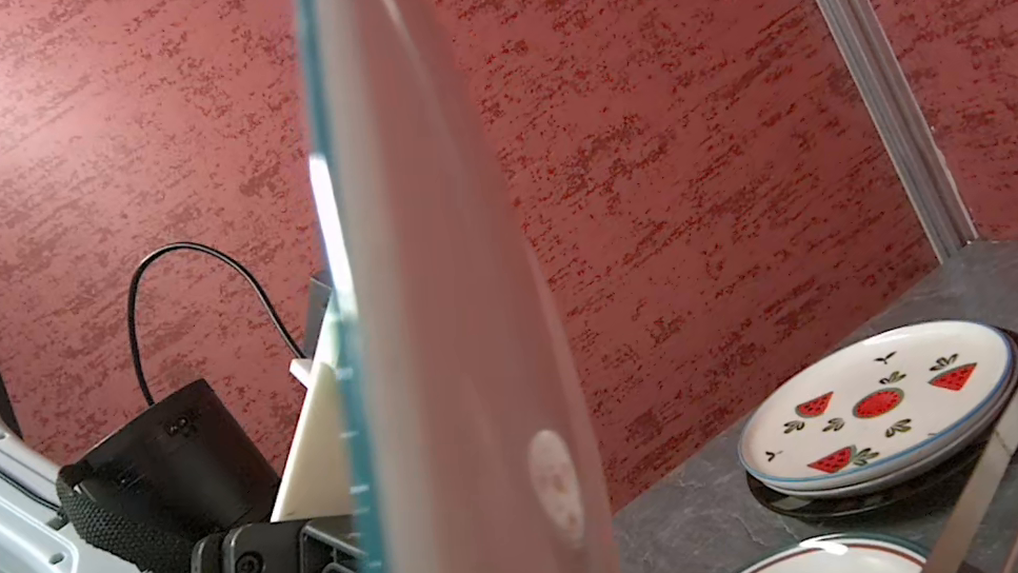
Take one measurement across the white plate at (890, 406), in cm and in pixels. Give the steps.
Real span ≈ 20.7 cm
Opposite edges: (739, 454), (1017, 359)
Apparent span = √((1017 − 739)² + (454 − 359)²) = 294 px
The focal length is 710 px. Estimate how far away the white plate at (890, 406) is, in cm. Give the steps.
Depth = focal length × real span ÷ apparent span = 710 × 20.7 ÷ 294 = 50.0 cm
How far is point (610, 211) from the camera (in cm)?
75.8
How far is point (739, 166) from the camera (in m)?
0.78
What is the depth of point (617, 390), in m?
0.78
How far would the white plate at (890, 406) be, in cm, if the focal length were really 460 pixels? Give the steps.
Depth = focal length × real span ÷ apparent span = 460 × 20.7 ÷ 294 = 32.4 cm
